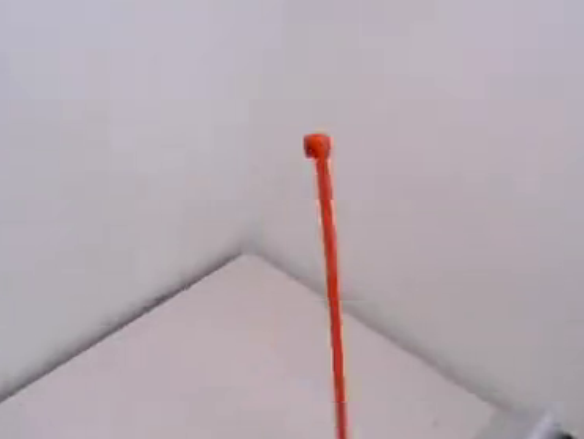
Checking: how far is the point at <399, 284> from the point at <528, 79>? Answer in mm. approx. 361 millimeters
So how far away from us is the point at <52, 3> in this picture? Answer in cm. approx. 45.2 centimeters
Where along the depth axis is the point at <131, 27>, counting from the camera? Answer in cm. approx. 54.0 centimeters
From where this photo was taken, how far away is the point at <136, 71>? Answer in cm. approx. 57.5 centimeters
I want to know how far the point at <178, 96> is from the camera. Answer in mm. approx. 659 millimeters
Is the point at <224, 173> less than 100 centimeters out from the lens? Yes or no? yes
